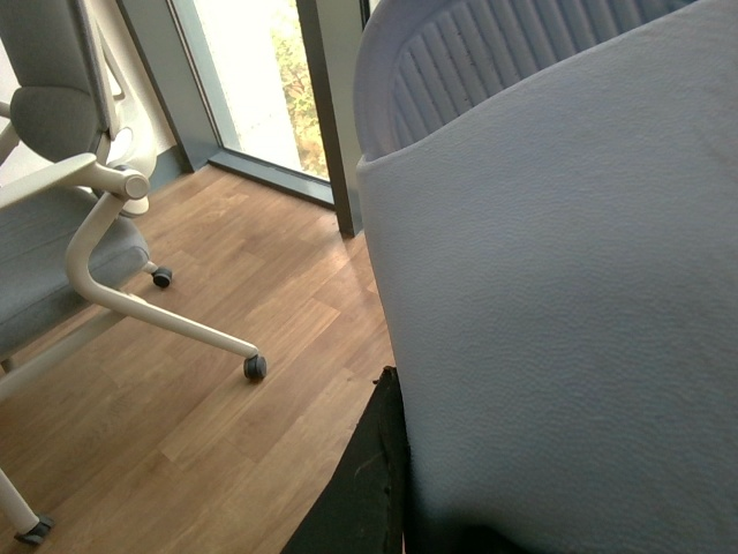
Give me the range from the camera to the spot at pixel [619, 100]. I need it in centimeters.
Somewhere near 6.4 cm.
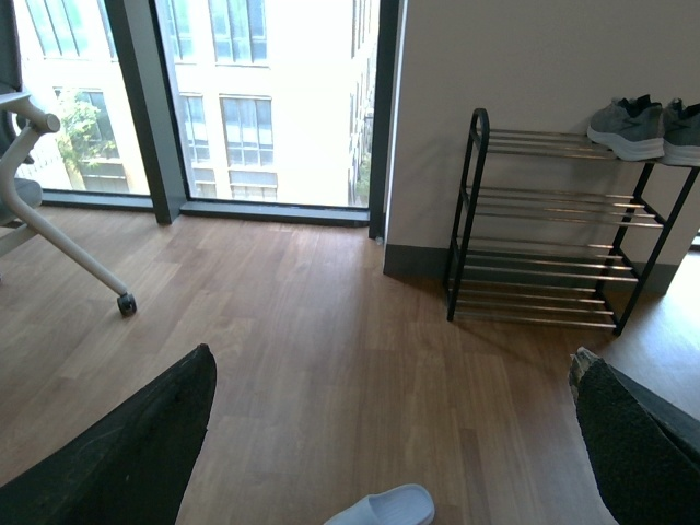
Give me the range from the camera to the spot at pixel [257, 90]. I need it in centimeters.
Somewhere near 163.8 cm.
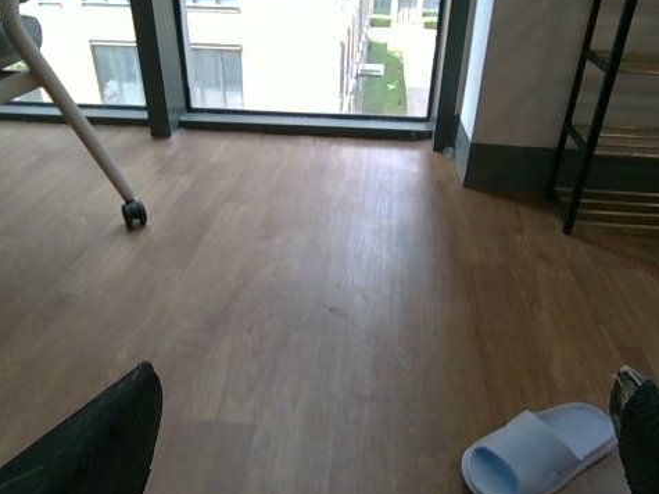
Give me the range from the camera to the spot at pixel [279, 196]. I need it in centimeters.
Somewhere near 128.8 cm.
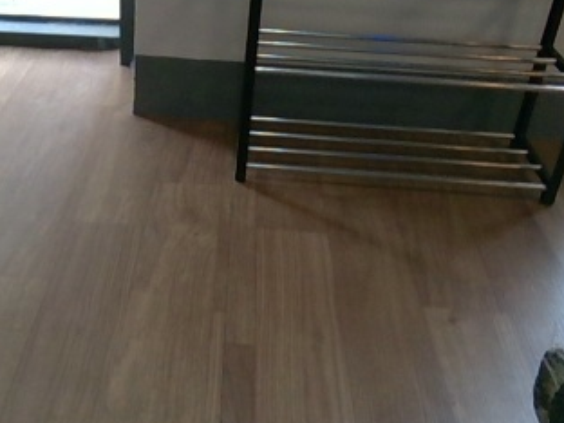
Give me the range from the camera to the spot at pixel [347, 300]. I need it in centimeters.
Somewhere near 90.2 cm.
